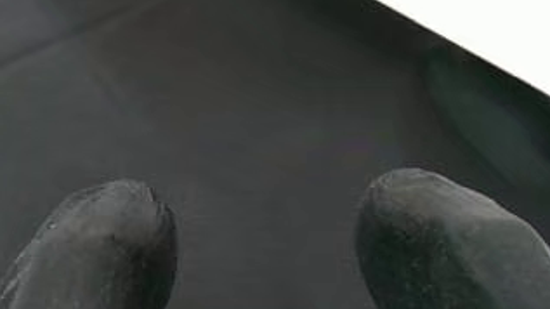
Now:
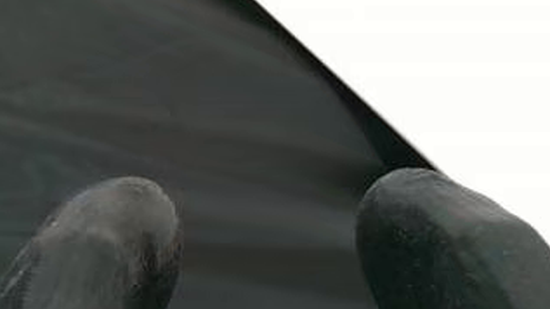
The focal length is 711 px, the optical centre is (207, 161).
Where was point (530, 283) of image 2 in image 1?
on the gripper
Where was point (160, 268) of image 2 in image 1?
on the gripper
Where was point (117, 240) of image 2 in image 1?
on the gripper
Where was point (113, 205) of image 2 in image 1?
on the gripper
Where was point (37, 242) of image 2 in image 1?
on the gripper
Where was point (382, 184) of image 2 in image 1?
on the gripper
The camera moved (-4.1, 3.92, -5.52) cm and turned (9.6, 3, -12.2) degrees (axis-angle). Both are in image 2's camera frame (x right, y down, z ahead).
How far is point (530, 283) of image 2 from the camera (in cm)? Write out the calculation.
Match in image 1: it moves with the camera, so can't triangulate
Estimated depth ≈ 6.8 cm
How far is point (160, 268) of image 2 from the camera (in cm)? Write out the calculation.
Match in image 1: it moves with the camera, so can't triangulate
Estimated depth ≈ 8.9 cm
